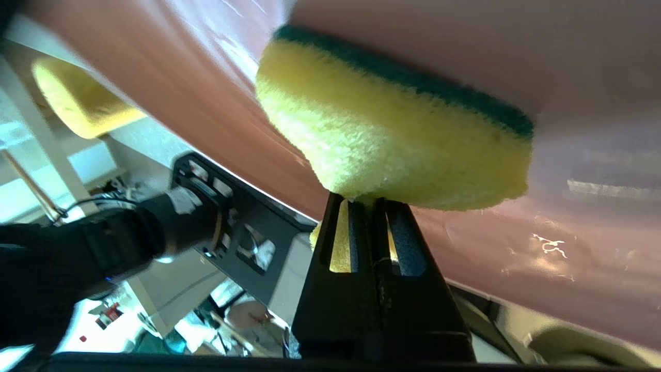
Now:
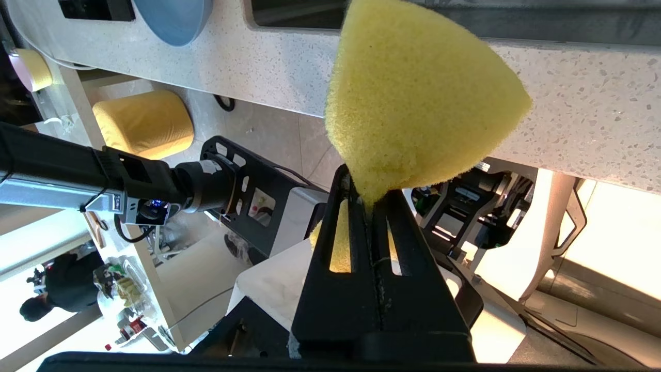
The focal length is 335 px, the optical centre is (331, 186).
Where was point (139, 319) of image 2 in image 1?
[115, 308]
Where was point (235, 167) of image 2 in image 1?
[218, 199]
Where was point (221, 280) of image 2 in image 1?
[202, 261]
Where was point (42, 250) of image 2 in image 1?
out of view
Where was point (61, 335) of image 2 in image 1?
hidden
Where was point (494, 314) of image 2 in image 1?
out of view
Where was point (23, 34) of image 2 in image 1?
out of view
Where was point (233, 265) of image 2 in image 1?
hidden
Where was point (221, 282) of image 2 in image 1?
[202, 264]
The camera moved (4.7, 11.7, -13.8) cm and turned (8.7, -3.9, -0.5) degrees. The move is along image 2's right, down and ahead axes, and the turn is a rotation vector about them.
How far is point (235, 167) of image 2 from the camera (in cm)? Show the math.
Same point in image 1: (218, 199)
Lens distortion: small
Corrected for the turn = (218, 199) rotated by (-8.7, 3.9, 0.5) degrees = (241, 249)
Parallax in y = 249 − 167 = 82 px
Pixels from centre = 249 − 186 = 63 px
Depth = (focal length × move down − pixels from centre × move ahead) ÷ parallax = (335 × 11.7 − 63 × (-13.8)) ÷ 82 = (3919.5 − (-869.4)) ÷ 82 = 4788.9 ÷ 82 = 58.4 cm
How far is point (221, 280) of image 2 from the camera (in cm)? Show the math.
Same point in image 1: (202, 261)
Lens distortion: small
Corrected for the turn = (202, 261) rotated by (-8.7, 3.9, 0.5) degrees = (221, 313)
Parallax in y = 313 − 280 = 33 px
Pixels from centre = 313 − 186 = 127 px
Depth = (focal length × move down − pixels from centre × move ahead) ÷ parallax = (335 × 11.7 − 127 × (-13.8)) ÷ 33 = (3919.5 − (-1752.6)) ÷ 33 = 5672.1 ÷ 33 = 171.9 cm
